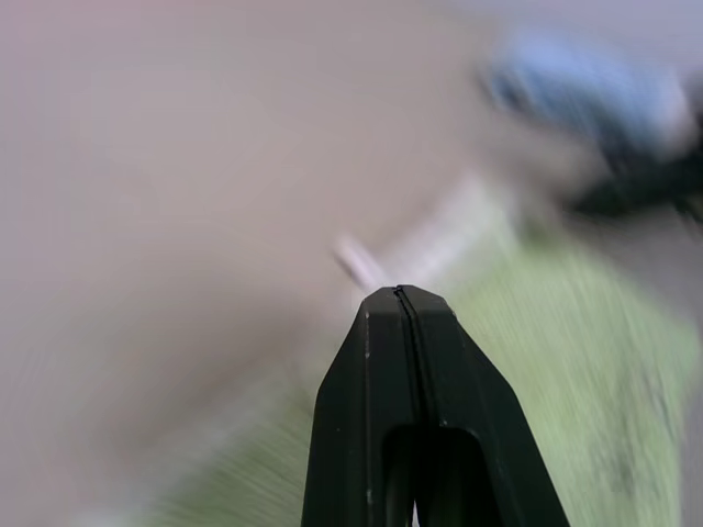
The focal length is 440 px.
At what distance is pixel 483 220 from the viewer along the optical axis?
25.2 centimetres

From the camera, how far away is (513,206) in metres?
0.27

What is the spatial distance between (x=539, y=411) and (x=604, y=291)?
0.09 meters

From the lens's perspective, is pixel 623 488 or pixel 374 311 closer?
pixel 374 311

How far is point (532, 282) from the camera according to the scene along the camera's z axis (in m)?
0.22

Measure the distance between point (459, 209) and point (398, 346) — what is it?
0.20 m

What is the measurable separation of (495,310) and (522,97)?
0.25 m

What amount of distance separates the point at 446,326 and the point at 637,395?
167 mm

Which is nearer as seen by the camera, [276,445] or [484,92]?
[276,445]

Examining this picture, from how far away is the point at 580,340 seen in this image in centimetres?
20.4

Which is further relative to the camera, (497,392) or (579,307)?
(579,307)

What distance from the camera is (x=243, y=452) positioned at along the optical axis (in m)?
0.14

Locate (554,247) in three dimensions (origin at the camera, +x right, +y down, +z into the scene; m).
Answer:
(0.115, -0.010, 0.248)

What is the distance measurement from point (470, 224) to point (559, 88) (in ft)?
0.64

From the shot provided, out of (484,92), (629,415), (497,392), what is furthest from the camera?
(484,92)

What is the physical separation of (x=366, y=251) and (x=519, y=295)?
79mm

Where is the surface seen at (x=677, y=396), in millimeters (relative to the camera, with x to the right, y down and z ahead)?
(145, 59, 192)

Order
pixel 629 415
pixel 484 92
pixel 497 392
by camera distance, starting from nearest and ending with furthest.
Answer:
pixel 497 392, pixel 629 415, pixel 484 92

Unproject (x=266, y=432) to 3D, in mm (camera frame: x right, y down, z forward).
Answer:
(-29, 55, 143)

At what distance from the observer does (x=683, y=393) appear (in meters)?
0.19

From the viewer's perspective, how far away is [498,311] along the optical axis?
0.20 metres

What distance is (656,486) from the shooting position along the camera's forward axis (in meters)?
0.16

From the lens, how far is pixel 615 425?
177mm
